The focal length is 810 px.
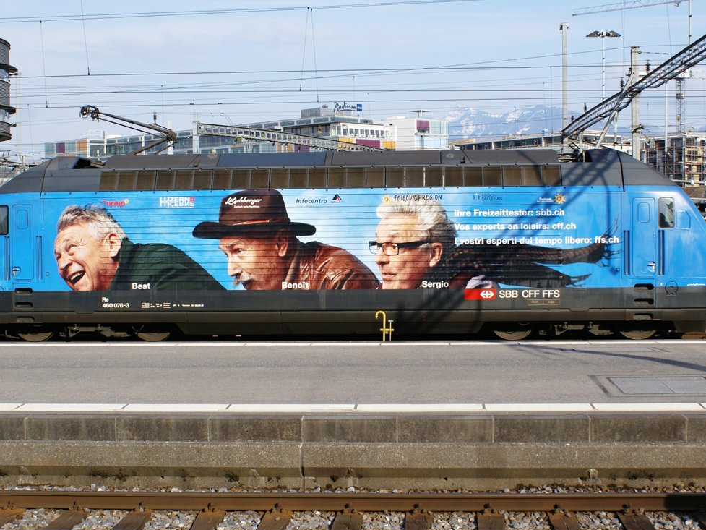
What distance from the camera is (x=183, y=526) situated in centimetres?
838

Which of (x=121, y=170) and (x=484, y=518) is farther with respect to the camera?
(x=121, y=170)

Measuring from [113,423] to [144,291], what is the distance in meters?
7.34

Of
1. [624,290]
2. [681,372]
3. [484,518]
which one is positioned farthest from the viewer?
[624,290]

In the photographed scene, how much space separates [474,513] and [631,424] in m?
2.15

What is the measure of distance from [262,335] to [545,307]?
6069 millimetres

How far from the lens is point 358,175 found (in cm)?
1643

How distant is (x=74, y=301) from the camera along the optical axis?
54.6ft

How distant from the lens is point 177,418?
31.0ft

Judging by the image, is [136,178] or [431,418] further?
[136,178]

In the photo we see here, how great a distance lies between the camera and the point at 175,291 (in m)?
16.6

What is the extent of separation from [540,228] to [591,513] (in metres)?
8.45

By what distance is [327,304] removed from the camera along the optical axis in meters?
16.3

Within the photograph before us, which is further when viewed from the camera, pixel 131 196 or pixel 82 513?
pixel 131 196

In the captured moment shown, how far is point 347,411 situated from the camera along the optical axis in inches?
394

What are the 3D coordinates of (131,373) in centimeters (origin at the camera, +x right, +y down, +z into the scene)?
(-343, 168, 1252)

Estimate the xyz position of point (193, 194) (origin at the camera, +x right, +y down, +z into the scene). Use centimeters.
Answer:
(-327, -143, 1653)

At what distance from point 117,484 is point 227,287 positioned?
736 cm

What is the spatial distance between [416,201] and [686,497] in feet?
29.4

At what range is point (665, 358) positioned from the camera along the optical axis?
13.2 metres

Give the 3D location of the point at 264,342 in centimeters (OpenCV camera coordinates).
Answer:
(-174, 152, 1587)

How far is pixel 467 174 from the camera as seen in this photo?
53.5 ft

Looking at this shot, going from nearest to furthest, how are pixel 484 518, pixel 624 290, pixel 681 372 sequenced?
pixel 484 518 → pixel 681 372 → pixel 624 290
